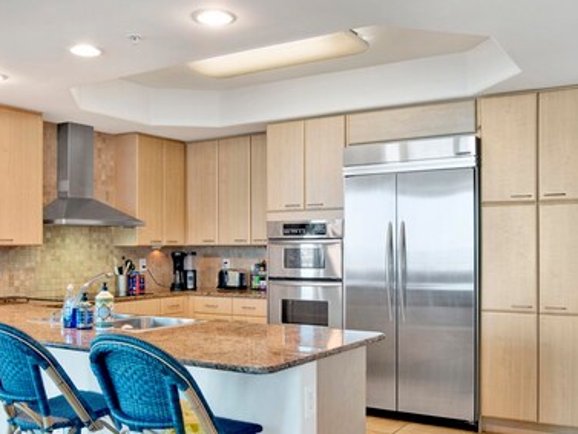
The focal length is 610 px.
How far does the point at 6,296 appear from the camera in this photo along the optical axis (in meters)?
4.70

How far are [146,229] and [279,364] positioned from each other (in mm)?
3711

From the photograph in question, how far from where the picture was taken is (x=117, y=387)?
6.54 feet

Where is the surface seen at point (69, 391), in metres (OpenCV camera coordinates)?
(-0.77, 0.62, 2.15)

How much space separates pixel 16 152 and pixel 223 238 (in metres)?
1.91

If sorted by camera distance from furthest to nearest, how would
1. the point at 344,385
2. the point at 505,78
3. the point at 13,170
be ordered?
the point at 13,170 > the point at 505,78 > the point at 344,385

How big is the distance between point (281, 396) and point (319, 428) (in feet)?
0.82

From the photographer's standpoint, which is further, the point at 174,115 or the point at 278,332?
the point at 174,115

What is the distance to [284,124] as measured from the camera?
16.4 feet

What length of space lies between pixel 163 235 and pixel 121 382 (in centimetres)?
373

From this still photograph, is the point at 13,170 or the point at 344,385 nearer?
the point at 344,385

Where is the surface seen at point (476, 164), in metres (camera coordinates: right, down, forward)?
(1.24, -0.34, 4.07)

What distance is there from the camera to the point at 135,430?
6.39 ft

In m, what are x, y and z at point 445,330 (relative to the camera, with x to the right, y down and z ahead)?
(1.06, 0.77, 4.11)

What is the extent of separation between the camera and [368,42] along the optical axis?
3.90 m

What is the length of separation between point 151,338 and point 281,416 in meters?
0.71

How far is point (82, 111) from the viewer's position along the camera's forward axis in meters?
4.62

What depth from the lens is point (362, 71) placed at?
4.53 m

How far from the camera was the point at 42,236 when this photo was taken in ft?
15.3

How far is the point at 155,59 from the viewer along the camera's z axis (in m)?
3.38

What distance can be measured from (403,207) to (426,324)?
82 centimetres

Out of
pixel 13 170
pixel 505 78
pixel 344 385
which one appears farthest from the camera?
pixel 13 170

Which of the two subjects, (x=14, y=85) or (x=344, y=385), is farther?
(x=14, y=85)
